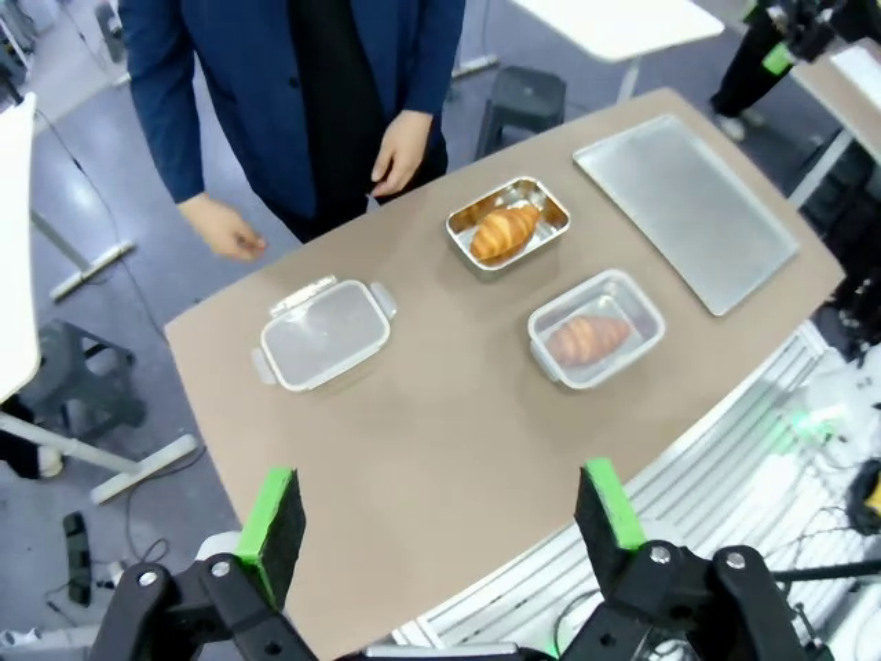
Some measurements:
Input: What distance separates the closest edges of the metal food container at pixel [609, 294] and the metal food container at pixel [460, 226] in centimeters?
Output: 8
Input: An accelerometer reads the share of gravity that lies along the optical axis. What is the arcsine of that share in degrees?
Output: 66
